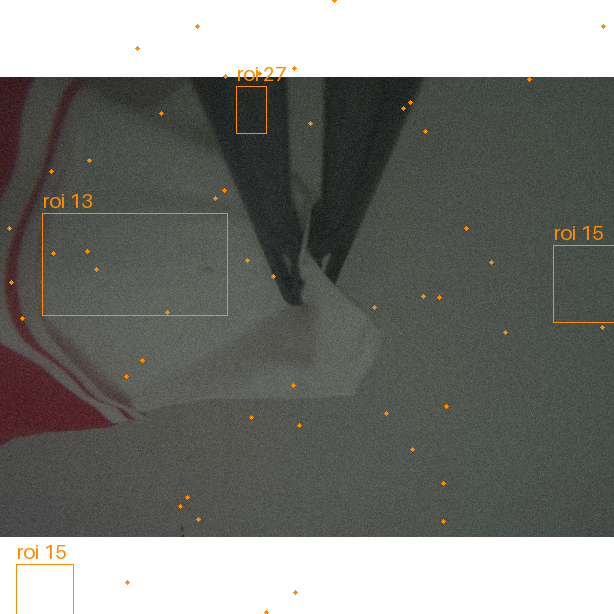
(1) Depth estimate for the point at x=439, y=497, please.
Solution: 29.2 centimetres
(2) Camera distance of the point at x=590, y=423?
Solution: 28.3 centimetres
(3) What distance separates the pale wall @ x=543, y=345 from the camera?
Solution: 30.3 centimetres
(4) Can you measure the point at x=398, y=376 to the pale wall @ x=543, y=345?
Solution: 13.9 centimetres
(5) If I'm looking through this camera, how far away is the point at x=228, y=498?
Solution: 31.8 centimetres
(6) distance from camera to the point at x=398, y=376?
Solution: 33.0 centimetres
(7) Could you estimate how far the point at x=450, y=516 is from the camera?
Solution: 28.7 centimetres
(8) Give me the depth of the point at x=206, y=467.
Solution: 33.2 centimetres
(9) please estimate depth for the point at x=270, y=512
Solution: 31.3 centimetres
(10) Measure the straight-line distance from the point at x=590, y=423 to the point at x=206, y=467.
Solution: 38.0 centimetres
